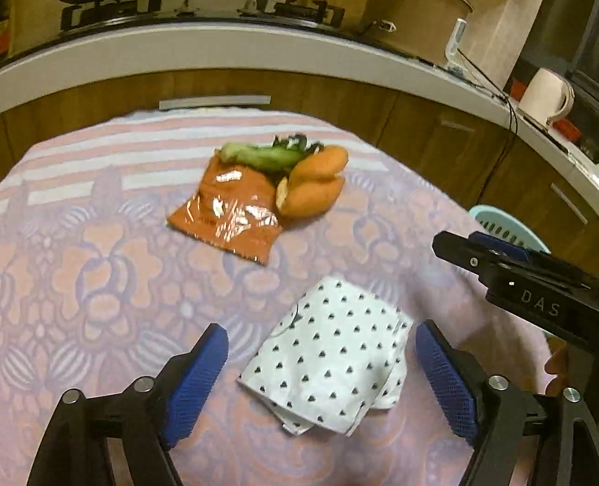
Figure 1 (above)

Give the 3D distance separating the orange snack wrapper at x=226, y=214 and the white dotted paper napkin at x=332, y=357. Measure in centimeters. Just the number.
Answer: 12
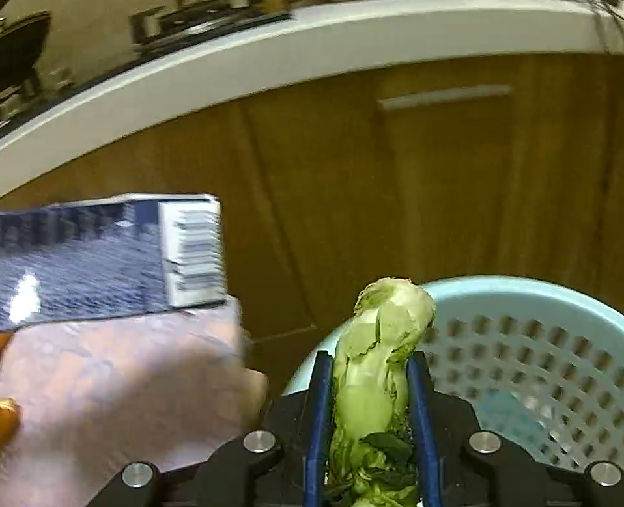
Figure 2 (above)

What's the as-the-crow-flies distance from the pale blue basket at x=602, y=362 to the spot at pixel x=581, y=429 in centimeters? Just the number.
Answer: 8
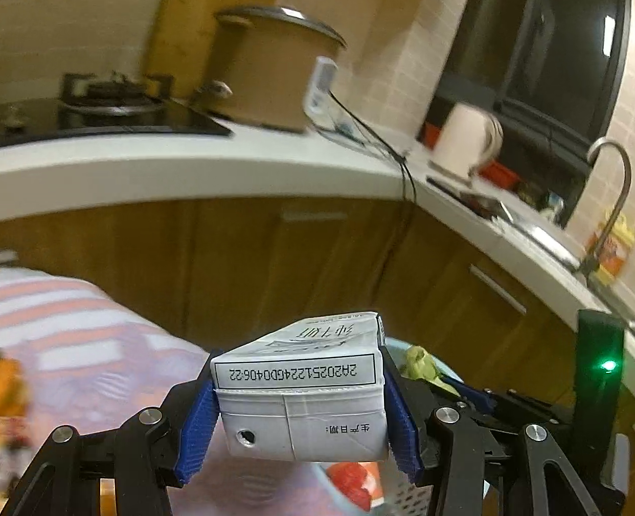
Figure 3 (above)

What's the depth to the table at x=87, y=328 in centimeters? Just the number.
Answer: 20
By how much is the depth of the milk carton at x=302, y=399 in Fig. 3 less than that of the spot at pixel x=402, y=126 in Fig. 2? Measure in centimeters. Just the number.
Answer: 31
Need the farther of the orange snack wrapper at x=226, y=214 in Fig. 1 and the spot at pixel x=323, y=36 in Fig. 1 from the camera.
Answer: spot at pixel x=323, y=36 in Fig. 1
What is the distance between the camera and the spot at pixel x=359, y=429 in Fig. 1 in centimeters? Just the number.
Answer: 12
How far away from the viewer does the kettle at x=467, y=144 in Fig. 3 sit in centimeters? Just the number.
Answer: 81
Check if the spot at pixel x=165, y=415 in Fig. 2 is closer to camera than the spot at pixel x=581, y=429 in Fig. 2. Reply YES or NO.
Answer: YES.
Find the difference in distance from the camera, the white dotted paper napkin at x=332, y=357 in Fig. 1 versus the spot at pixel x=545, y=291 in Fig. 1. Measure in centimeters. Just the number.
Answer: 4
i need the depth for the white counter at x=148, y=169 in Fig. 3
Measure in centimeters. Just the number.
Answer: 28
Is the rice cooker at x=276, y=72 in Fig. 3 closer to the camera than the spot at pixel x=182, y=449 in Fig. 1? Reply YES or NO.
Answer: NO.
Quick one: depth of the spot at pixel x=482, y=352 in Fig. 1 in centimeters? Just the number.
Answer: 17
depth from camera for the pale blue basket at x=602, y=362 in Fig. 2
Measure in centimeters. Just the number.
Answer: 23
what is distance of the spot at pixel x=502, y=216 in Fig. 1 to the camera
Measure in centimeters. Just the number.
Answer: 44
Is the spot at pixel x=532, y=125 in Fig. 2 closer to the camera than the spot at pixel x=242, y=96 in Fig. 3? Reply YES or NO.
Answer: YES.
